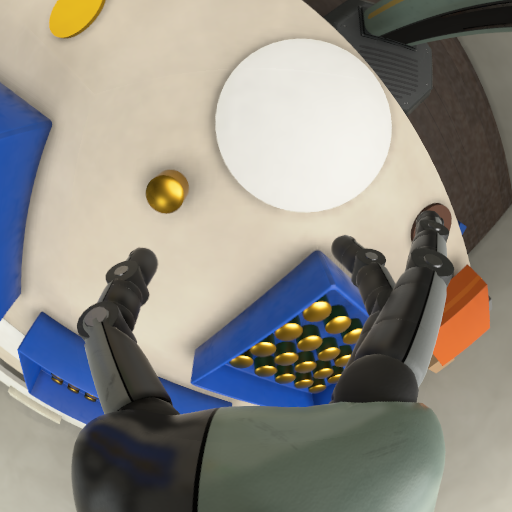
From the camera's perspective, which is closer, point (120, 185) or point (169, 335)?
point (120, 185)

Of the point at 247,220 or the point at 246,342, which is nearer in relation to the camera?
the point at 247,220

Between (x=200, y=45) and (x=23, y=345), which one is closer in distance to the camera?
(x=200, y=45)

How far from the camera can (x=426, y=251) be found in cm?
7.1

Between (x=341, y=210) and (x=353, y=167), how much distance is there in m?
0.079

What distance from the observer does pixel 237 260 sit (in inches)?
16.52

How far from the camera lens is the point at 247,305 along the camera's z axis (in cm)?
48.2

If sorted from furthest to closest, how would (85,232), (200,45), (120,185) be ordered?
(85,232) → (120,185) → (200,45)

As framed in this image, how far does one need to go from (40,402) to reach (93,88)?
6.810ft

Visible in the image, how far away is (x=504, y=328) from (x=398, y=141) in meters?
1.687

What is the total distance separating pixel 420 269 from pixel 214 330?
1.676 ft

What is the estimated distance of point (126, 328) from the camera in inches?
3.47

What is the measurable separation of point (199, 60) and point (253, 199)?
0.736 feet

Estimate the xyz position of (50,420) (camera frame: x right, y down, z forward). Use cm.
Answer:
(-182.4, 146.0, 118.8)

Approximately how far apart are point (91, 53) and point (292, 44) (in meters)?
0.294

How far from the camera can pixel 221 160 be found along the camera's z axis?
1.059 feet

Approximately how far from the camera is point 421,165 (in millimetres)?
329

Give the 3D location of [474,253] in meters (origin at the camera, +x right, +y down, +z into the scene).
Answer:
(1.774, -0.020, 1.370)

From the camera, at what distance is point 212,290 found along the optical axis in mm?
455

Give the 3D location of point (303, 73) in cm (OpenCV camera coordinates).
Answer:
(6.2, -23.8, 24.4)

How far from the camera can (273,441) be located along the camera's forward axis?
2.6 cm

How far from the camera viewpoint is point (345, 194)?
0.343m

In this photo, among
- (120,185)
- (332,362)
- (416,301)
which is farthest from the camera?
(332,362)
